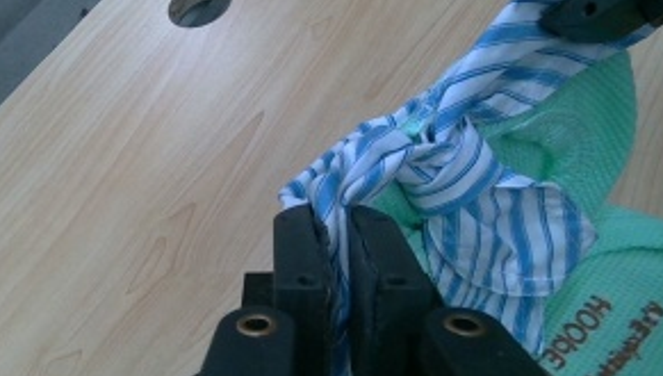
[INFO] depth to the point at 472,285 (inches): 5
[INFO] depth at the point at 363,53 (inches): 12
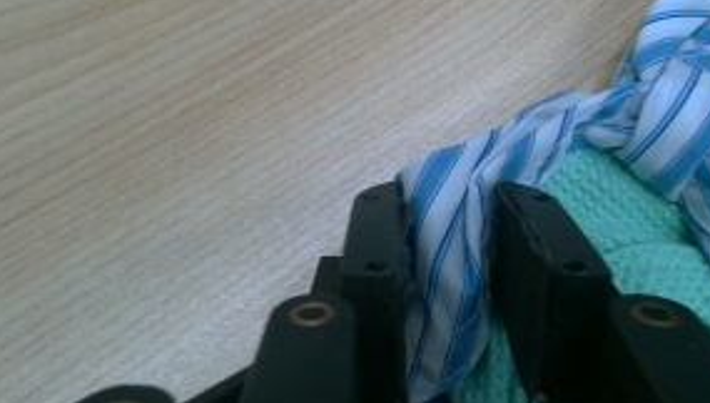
[INFO] depth to the point at 424,374 (inches): 3
[INFO] depth at the point at 280,93 (inches): 5
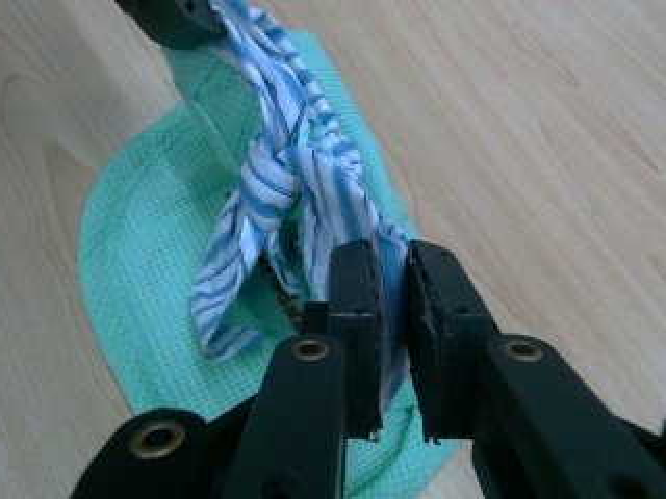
[INFO] depth to the point at 32,477 (inches): 5
[INFO] depth at the point at 429,319 (inches): 3
